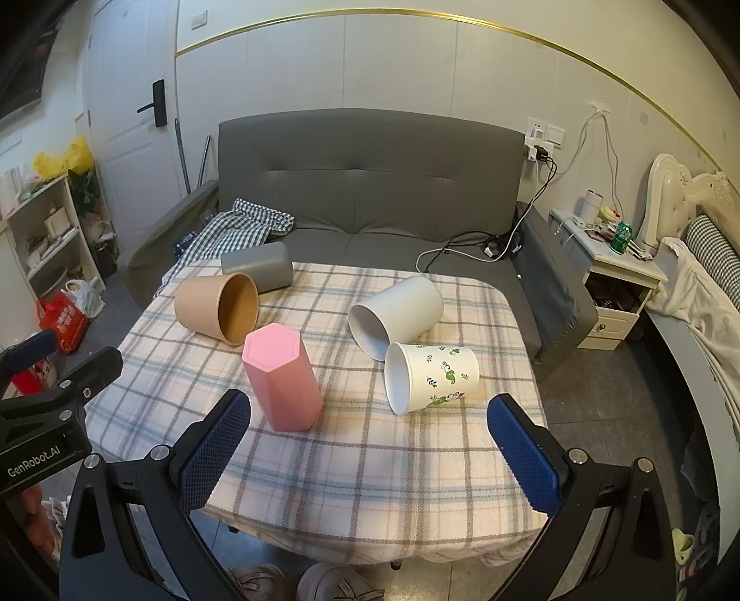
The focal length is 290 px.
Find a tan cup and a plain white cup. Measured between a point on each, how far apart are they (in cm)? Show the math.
Tan cup: at (214, 305), depth ≈ 28.6 cm
Plain white cup: at (399, 314), depth ≈ 30.4 cm
Gap in the image plane ≈ 20.6 cm
Depth gap = 30.4 - 28.6 = 1.8 cm
Straight-line distance = √(gap in the image plane² + depth gap²) = √(20.6² + 1.8²) = 20.7 cm
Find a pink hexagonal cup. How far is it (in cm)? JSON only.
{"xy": [276, 362], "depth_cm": 20.7}
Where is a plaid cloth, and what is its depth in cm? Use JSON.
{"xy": [368, 487], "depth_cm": 22.0}
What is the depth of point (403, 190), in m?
0.911
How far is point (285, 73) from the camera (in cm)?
76.1
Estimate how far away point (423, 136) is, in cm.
80.4
